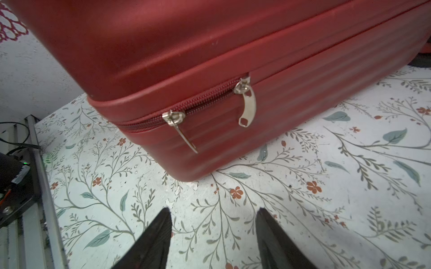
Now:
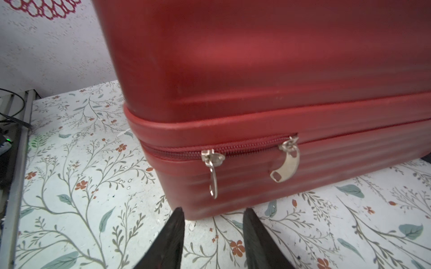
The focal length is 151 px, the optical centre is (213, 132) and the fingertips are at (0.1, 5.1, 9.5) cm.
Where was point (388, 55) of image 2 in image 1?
out of view
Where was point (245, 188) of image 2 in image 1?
[229, 138]
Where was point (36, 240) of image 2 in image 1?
[75, 230]
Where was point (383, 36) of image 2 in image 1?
out of view
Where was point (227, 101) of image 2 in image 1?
[166, 60]
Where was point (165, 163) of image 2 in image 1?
[140, 135]
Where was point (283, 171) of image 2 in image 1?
[247, 114]
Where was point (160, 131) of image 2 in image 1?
[118, 107]
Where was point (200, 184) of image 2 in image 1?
[182, 146]
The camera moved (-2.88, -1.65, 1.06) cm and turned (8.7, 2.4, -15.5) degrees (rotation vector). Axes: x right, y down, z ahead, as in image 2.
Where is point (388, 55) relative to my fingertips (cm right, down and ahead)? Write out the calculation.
Same point in image 1: out of view, so can't triangulate
Depth ≈ 8.6 cm
Right of the camera ≈ 10.0 cm
Down from the camera ≈ -4.1 cm
From the fingertips = (right, down, depth) - fingertips = (10.0, -4.1, 8.6) - (0.1, 5.1, 9.5) = (9.9, -9.2, -0.9) cm
Would closing now pinch that exact spot? no
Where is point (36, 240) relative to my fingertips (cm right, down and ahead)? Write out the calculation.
Same point in image 1: (75, 230)
Lens distortion: small, but non-square pixels can throw off triangulation
Depth ≈ 17.6 cm
Right of the camera ≈ -20.6 cm
Down from the camera ≈ 11.8 cm
From the fingertips = (right, down, depth) - fingertips = (-20.6, 11.8, 17.6) - (0.1, 5.1, 9.5) = (-20.7, 6.7, 8.1) cm
Would closing now pinch that exact spot? no
